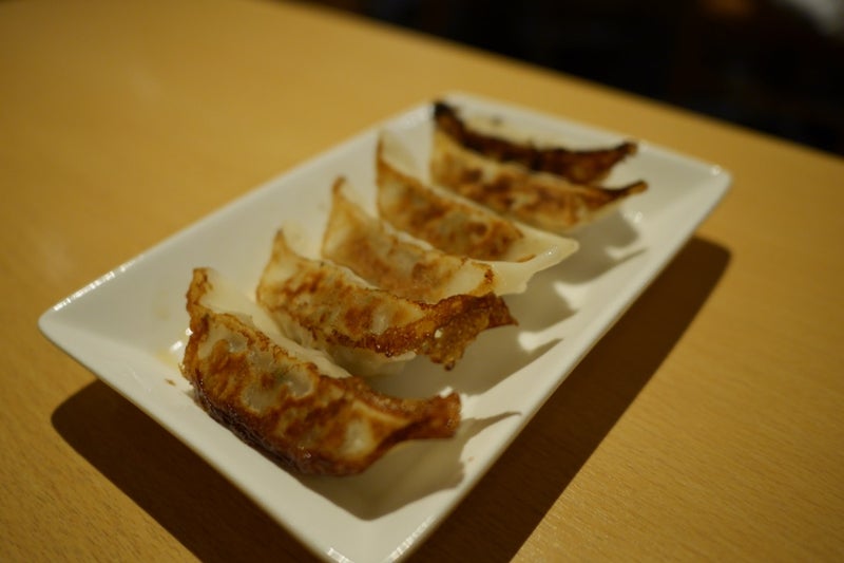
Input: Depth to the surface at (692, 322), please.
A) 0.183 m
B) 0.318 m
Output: B)
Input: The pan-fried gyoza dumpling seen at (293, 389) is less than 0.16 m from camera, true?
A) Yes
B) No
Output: B)
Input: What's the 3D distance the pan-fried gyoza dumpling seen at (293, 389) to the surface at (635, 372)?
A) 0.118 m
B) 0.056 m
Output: A)
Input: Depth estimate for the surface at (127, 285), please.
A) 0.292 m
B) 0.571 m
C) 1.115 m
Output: A)
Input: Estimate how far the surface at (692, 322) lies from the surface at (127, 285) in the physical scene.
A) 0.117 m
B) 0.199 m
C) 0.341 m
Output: B)
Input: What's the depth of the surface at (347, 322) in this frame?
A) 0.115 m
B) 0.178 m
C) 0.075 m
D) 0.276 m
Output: D)
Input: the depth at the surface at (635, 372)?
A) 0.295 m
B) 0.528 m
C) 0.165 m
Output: A)
